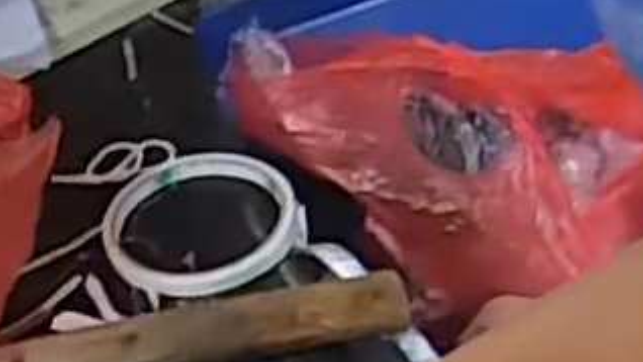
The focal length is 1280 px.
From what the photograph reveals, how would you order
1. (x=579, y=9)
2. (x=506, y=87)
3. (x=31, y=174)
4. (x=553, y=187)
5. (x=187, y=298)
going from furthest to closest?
1. (x=579, y=9)
2. (x=506, y=87)
3. (x=553, y=187)
4. (x=187, y=298)
5. (x=31, y=174)

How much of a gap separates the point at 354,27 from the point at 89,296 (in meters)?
0.41

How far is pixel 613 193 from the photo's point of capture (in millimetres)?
747

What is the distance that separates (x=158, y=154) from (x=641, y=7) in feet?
1.70

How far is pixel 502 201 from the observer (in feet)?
2.32

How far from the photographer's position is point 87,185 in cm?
60.5

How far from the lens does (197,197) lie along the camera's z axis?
59.6cm

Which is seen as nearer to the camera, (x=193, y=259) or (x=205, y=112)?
(x=193, y=259)

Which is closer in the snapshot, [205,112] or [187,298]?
[187,298]

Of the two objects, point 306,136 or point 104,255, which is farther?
point 306,136

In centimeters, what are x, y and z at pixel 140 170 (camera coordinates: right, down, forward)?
(-8.6, -0.5, 60.7)

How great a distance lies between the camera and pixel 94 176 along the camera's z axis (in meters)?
0.61

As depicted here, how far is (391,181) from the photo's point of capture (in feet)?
2.37

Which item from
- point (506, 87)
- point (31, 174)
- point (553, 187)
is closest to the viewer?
point (31, 174)

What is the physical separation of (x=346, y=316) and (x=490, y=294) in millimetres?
234

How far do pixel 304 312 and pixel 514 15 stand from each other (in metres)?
0.51

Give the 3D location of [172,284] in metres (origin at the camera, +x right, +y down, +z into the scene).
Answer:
(-0.063, 0.044, 0.545)

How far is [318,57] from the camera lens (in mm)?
767

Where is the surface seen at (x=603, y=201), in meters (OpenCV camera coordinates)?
(0.163, 0.012, 0.734)

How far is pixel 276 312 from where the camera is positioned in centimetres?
50.7

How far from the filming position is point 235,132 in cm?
73.0

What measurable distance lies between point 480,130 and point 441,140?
2.6 centimetres

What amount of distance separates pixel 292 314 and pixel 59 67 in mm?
237
